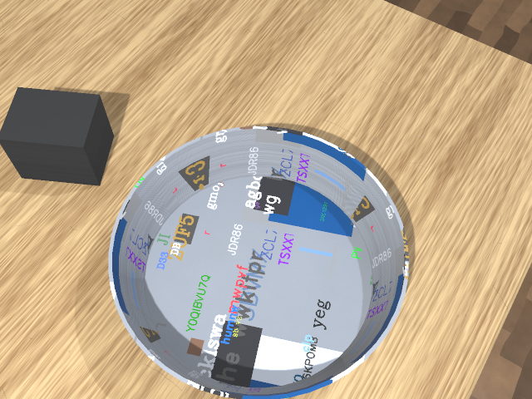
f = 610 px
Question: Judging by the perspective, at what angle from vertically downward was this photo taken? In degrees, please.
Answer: 30°.

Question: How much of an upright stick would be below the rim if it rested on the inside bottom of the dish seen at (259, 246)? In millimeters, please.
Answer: 31 millimetres.

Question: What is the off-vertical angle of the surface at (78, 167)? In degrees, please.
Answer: 0°.

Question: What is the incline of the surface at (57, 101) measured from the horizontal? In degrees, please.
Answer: 0°.

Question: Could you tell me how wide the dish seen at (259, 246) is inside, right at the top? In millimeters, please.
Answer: 138 millimetres.

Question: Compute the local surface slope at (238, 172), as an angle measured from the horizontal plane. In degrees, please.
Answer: 71°.

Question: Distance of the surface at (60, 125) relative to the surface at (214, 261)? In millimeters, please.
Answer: 107 millimetres.

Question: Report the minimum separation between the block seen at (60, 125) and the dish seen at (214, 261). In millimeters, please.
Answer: 35 millimetres.

